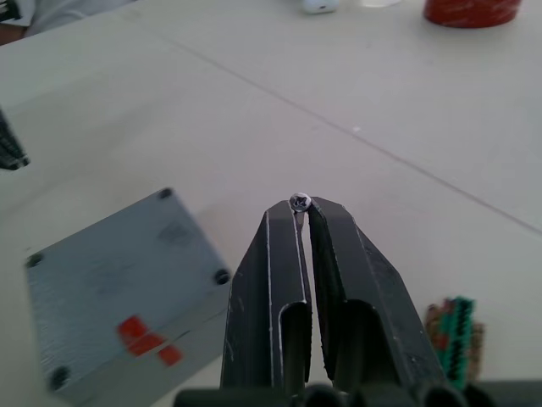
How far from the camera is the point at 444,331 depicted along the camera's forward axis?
0.150m

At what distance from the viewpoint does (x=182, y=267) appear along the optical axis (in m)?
0.142

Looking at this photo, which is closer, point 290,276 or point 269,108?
point 290,276

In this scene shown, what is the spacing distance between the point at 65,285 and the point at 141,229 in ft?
0.128

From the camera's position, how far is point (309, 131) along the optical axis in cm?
29.6

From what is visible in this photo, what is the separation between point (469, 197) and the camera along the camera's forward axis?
22.7 centimetres

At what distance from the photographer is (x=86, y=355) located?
0.120 m

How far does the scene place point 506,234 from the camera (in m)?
0.204

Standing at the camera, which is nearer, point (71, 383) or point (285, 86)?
point (71, 383)

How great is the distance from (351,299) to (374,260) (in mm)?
12

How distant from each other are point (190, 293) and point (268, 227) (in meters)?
0.071

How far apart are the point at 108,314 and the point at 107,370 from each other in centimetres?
2.0

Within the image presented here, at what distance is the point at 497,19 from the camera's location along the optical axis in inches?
15.04

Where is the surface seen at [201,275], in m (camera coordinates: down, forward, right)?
(0.032, 0.138, -0.029)

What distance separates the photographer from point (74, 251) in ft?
0.504

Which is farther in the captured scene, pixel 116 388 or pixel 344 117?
pixel 344 117

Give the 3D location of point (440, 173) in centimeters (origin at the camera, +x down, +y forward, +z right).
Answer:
(-1.9, 24.4, 12.6)

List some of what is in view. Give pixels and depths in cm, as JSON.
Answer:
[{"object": "small screw", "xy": [298, 199], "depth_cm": 9.6}]
